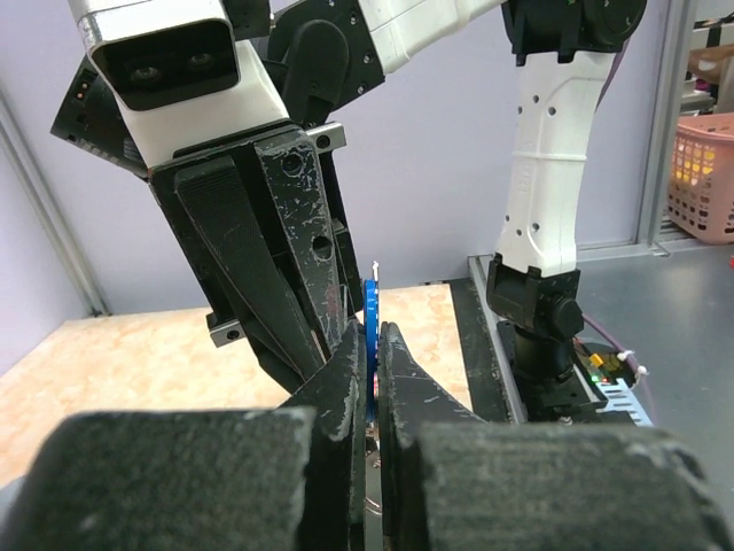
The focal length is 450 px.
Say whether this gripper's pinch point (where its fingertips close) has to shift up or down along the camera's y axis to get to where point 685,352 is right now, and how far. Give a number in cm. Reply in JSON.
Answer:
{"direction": "down", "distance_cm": 7.0}

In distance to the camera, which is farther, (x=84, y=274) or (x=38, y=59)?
(x=84, y=274)

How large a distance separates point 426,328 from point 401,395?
560mm

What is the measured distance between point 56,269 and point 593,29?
2.985ft

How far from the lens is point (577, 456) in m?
0.033

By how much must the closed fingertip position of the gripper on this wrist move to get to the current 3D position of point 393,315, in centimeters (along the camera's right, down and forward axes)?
(3.1, 4.0, 53.5)

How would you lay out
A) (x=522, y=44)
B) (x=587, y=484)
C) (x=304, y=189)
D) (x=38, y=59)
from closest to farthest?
1. (x=587, y=484)
2. (x=304, y=189)
3. (x=522, y=44)
4. (x=38, y=59)

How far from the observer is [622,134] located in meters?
0.681

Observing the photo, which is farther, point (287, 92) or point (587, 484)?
point (287, 92)

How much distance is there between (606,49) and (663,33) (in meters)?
0.377

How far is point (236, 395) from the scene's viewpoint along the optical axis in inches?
22.53

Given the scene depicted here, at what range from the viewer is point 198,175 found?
6.00 inches

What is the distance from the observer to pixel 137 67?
0.440ft

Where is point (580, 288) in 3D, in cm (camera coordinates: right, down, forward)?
(31.0, 1.9, 66.5)

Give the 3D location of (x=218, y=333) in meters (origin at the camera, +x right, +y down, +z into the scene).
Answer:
(-0.074, 0.027, 0.215)

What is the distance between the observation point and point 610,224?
75.1 centimetres

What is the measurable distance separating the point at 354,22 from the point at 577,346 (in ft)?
1.533

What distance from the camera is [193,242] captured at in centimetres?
17.3

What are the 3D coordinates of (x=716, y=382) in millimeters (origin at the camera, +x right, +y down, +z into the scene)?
(364, 113, 470)

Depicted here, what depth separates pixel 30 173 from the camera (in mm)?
754

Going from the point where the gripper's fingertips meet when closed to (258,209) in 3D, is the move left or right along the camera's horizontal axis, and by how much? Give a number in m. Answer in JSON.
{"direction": "left", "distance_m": 0.044}

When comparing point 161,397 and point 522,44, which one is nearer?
point 522,44

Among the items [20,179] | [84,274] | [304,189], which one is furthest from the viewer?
[84,274]

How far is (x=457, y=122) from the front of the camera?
697mm

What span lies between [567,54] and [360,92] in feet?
0.645

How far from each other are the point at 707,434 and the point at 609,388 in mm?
92

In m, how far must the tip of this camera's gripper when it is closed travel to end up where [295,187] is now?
0.062
